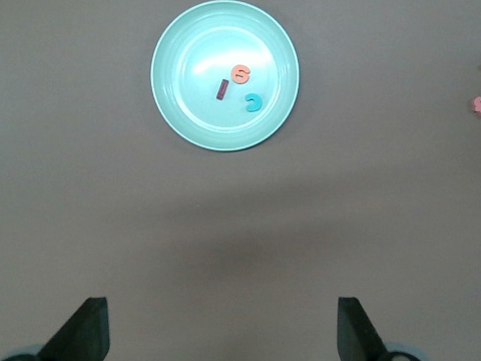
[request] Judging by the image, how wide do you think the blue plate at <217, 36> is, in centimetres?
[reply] 19.7
